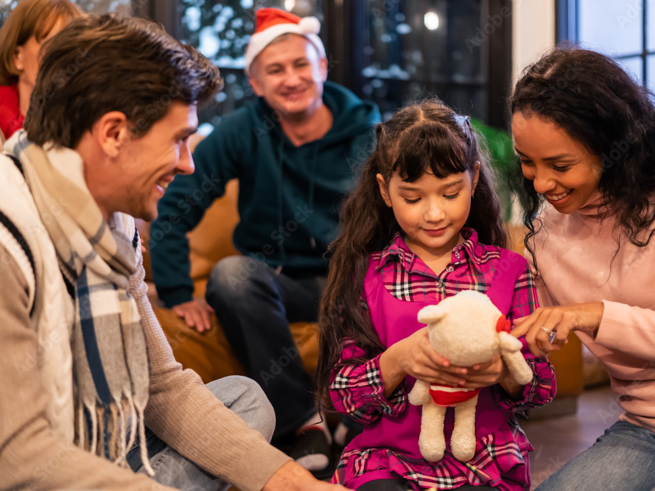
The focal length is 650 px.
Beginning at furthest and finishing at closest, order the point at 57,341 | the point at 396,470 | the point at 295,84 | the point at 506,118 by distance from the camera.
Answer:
the point at 506,118 > the point at 295,84 > the point at 396,470 > the point at 57,341

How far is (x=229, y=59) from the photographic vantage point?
3.14 m

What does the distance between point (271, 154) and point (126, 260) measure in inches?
52.4

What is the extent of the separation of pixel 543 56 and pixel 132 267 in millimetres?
908

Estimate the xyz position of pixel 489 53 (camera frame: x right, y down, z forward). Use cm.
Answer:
(96, -114, 387)

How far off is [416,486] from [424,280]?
0.37 metres

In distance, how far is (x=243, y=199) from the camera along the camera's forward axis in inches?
93.3

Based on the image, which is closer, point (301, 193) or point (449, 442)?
point (449, 442)

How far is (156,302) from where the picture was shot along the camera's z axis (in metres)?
2.31

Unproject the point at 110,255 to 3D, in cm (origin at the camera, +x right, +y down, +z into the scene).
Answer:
(-32, 1, 96)

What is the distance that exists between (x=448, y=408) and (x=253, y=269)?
101 centimetres

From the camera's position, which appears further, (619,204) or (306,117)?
(306,117)

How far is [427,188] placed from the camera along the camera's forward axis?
1181mm

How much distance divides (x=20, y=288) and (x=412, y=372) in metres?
0.61

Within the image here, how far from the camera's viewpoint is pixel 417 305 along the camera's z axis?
47.6 inches

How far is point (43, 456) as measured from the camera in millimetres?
830

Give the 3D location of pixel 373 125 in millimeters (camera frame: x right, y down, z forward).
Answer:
(161, -422, 2295)

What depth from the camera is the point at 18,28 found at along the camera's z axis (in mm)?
1797

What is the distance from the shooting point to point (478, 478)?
1140 mm

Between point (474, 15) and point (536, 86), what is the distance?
9.27 ft

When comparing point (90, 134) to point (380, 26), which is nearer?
point (90, 134)

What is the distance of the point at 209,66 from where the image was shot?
1.03m

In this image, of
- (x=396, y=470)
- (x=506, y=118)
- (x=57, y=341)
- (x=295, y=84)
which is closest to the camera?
(x=57, y=341)
